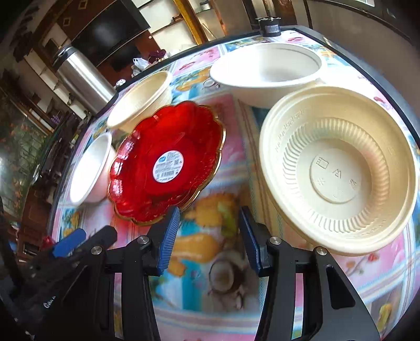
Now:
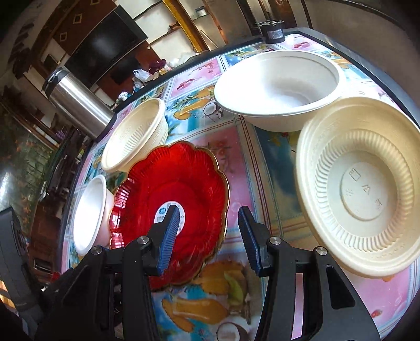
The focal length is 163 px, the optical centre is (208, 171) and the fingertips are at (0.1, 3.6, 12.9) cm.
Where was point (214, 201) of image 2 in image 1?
[210, 146]
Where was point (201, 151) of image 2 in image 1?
[203, 108]
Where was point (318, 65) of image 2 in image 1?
[305, 56]
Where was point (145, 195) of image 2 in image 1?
[147, 148]
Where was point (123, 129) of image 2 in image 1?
[130, 96]
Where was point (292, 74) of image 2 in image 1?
[282, 63]
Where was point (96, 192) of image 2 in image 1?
[99, 150]
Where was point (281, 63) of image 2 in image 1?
[274, 53]
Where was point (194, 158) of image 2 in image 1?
[196, 114]
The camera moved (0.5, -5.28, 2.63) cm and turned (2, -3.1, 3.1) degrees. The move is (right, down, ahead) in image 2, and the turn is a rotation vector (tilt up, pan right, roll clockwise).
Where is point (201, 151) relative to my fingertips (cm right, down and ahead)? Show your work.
In image 1: (203, 108)
Lens distortion: too large to triangulate
Depth by eye ~ 16.7 cm
Right of the camera = (x - centre x) * depth / focal length = (201 - 208) * 16.7 / 163 = -0.7 cm
Down from the camera = (y - centre y) * depth / focal length = (151 - 171) * 16.7 / 163 = -2.0 cm
Offset = (right, down, depth) - fingertips = (-0.7, -2.0, 16.7) - (0.1, 3.6, 12.9) = (-0.8, -5.6, 3.8) cm
If I closed now, would that point be between the fingertips? no
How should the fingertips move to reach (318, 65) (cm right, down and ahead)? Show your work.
In image 1: (305, 56)
Lens distortion: too large to triangulate
Depth by eye ~ 12.8 cm
Right of the camera ~ 13.1 cm
Down from the camera ~ -12.7 cm
Offset = (right, down, depth) - fingertips = (13.1, -12.7, 12.8) - (0.1, 3.6, 12.9) = (13.0, -16.3, -0.1) cm
If I closed now, would that point be between the fingertips? no
